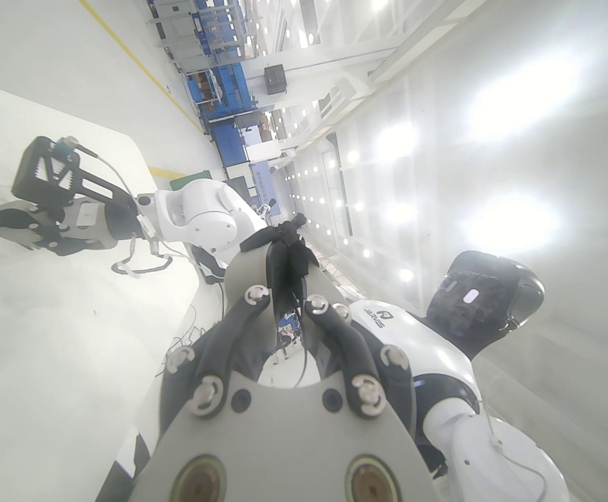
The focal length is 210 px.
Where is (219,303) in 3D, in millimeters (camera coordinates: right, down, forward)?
(-1123, 828, 3269)

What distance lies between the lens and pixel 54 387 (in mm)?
300

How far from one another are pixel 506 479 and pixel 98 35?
353.5 centimetres

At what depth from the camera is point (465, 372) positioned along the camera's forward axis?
0.42 meters

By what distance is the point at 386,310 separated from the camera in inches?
19.97

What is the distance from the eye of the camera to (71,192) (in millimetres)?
217

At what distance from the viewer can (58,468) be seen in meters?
0.27

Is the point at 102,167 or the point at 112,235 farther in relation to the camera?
the point at 102,167

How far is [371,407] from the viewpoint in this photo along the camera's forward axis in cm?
5.8

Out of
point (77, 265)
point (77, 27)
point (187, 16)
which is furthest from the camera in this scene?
point (187, 16)

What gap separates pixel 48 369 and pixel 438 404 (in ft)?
2.01

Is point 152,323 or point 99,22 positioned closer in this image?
point 152,323

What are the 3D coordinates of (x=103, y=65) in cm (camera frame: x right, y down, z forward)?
(-170.3, -166.0, 191.3)

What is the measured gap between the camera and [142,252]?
59.7cm

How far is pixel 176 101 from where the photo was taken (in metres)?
3.77

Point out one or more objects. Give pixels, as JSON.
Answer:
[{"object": "thin black strip", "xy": [290, 237]}]

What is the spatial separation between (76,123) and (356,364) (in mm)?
741

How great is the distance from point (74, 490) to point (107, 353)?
18.0cm
